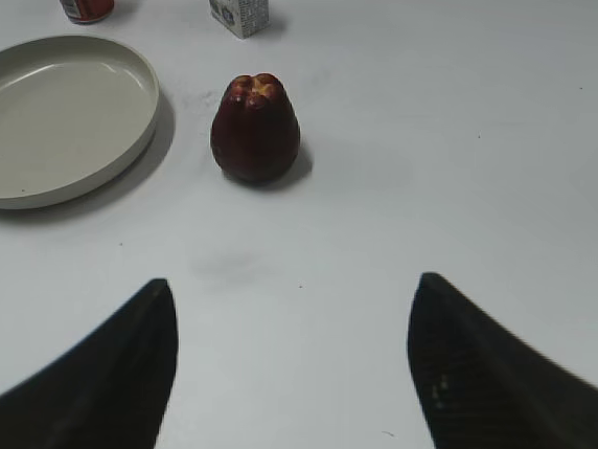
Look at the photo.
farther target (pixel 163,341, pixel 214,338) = pixel 214,338
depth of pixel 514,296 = 34.5 cm
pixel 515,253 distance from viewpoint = 36.4 cm
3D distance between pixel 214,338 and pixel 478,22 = 40.9 cm
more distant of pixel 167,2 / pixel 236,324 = pixel 167,2
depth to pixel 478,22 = 52.2 cm
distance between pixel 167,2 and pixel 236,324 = 42.5 cm
